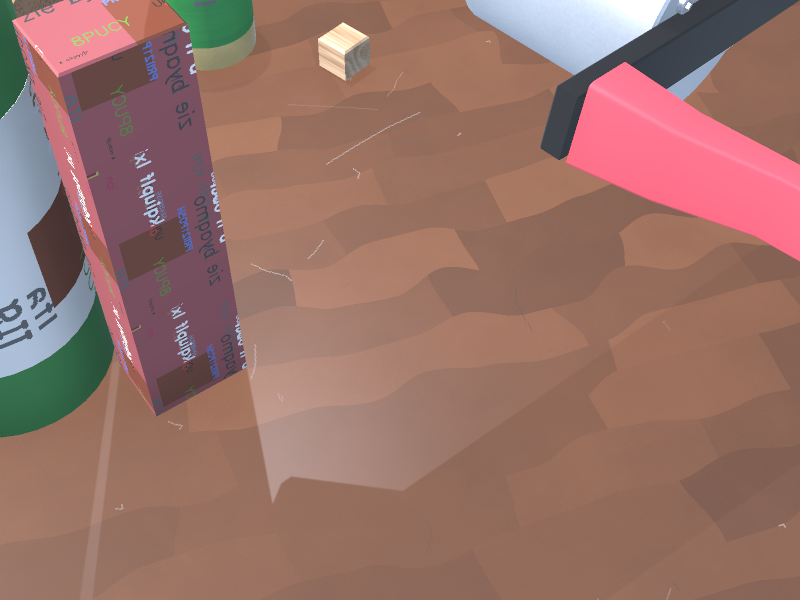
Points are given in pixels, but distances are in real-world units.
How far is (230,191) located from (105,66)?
221mm

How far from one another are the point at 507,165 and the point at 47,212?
0.25m

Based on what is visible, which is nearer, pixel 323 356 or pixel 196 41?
pixel 323 356

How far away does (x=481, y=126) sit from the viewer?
608mm

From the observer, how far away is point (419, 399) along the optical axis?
498mm

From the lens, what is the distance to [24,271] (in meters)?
0.43

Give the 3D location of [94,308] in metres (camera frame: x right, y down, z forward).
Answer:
(-0.127, 0.004, 0.482)

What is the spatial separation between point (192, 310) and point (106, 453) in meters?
0.07

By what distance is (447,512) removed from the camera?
18.25 inches

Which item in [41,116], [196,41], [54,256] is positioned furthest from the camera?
[196,41]

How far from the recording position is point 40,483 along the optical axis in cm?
47.2

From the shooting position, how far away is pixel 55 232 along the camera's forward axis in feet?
1.42

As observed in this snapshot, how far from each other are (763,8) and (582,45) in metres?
0.05

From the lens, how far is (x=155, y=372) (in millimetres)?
472

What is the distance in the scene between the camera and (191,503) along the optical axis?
1.529 ft

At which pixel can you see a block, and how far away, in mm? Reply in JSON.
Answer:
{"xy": [344, 51], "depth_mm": 616}

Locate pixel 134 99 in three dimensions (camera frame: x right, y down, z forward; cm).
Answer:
(-8.5, -6.4, 37.3)

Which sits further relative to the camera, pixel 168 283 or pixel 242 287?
pixel 242 287
